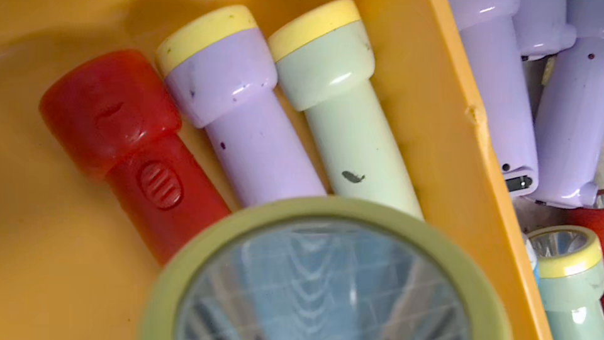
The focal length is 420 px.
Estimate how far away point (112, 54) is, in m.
0.157
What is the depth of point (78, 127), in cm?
15.6
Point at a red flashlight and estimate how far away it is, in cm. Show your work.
Position in the image: (111, 113)
Edges: (100, 179), (180, 119)
Size in pixels = √((180 - 100)² + (179 - 119)²) = 100 px
Actual size ≈ 3.8 cm
Depth = focal length × actual size / size in pixels = 420 × 3.8 / 100 = 16.0 cm
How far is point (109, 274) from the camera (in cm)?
19.5
